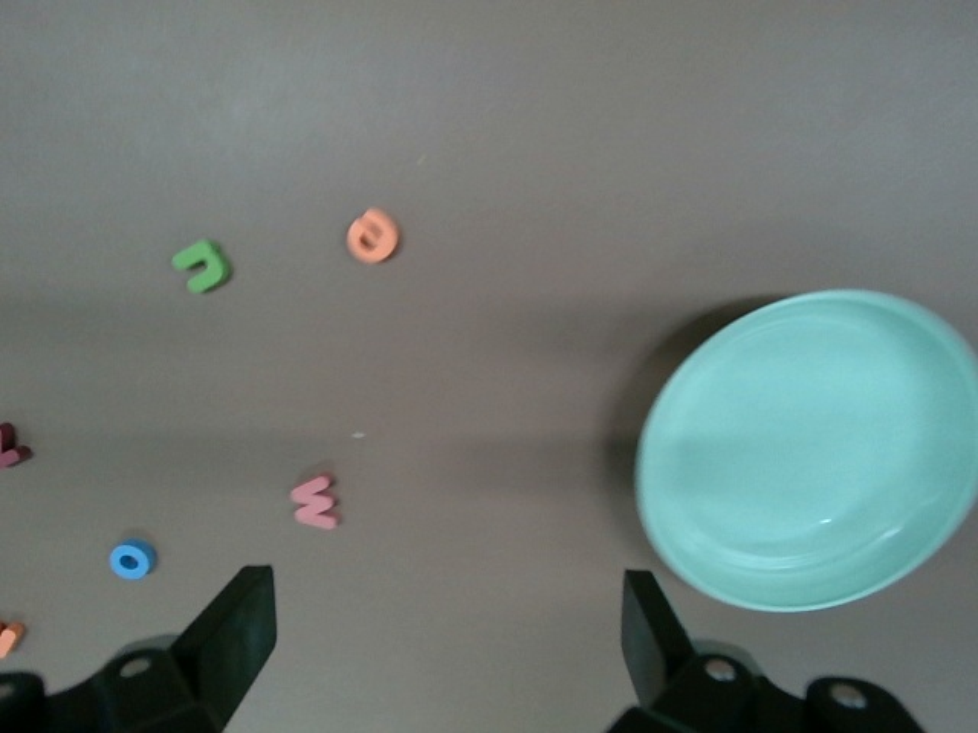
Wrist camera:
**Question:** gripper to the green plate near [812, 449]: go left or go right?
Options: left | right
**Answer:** right

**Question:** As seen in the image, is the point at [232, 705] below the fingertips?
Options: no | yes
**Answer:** yes

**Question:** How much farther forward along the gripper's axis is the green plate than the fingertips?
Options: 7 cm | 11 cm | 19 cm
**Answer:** 19 cm

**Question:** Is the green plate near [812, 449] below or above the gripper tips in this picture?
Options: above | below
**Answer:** above

